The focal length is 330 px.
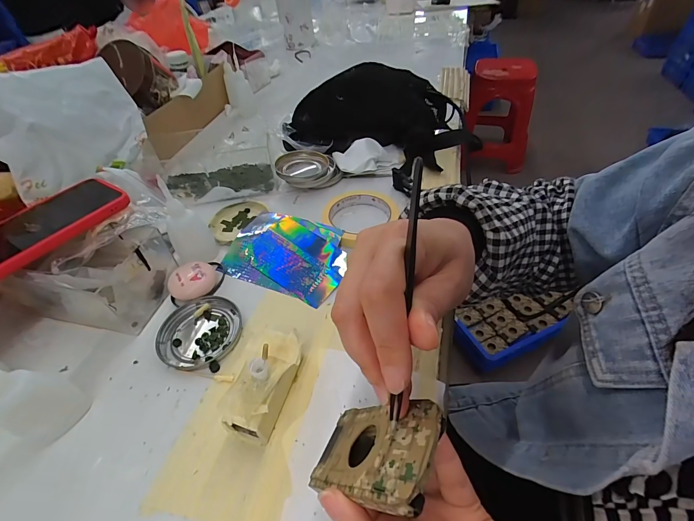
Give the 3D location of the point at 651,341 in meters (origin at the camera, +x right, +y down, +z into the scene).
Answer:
(0.183, 0.049, 0.199)

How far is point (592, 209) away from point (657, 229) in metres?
0.05

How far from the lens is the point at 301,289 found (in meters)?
0.36

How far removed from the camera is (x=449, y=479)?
0.597 feet

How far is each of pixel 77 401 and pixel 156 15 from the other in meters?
0.86

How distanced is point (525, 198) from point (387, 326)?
0.749 ft

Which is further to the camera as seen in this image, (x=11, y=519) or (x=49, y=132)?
(x=49, y=132)

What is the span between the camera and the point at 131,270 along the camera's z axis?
0.32m

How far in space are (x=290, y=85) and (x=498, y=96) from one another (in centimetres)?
130.1

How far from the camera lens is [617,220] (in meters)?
0.27

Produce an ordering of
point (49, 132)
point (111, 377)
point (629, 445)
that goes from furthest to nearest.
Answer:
1. point (49, 132)
2. point (111, 377)
3. point (629, 445)

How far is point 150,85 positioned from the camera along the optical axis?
1.819ft

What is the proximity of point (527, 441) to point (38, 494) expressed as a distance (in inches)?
15.94

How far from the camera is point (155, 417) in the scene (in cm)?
27.9

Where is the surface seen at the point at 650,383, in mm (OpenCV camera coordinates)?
(179, 73, 196)

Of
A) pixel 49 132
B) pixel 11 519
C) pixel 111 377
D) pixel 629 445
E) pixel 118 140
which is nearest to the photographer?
pixel 629 445

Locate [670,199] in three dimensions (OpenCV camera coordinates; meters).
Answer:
(0.217, -0.041, 0.222)

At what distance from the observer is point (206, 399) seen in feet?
0.94

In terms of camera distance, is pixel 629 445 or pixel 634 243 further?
pixel 634 243

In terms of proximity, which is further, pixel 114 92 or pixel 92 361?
pixel 114 92

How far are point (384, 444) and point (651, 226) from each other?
9.33 inches

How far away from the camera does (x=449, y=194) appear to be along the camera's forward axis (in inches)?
9.56

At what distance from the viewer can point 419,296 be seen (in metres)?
0.16
